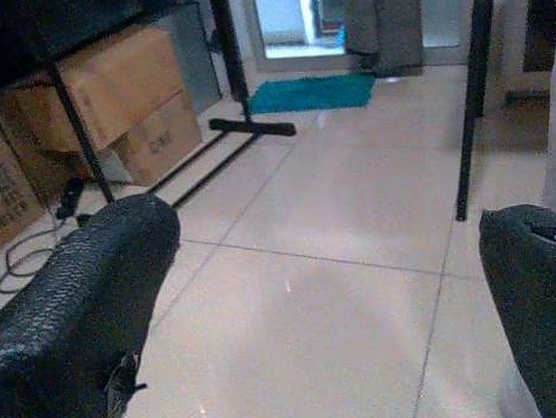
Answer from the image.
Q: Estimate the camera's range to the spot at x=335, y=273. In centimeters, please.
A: 106.0 cm
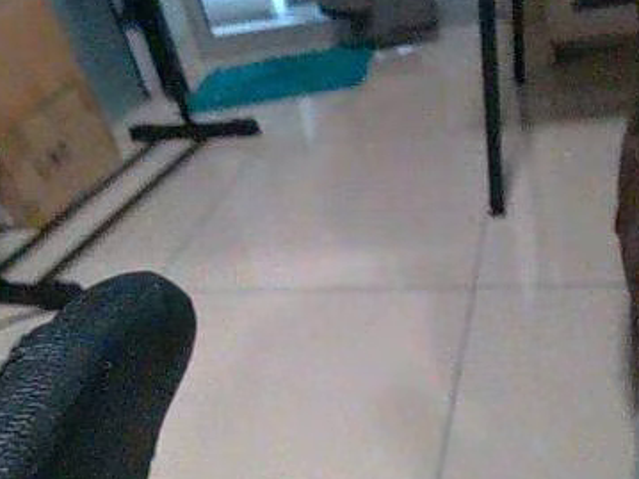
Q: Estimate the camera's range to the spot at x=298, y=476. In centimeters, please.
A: 81.6 cm
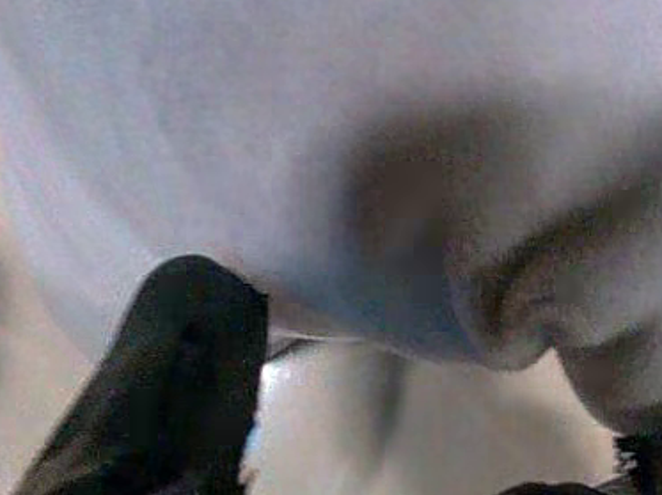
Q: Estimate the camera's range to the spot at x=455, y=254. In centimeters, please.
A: 6.9 cm
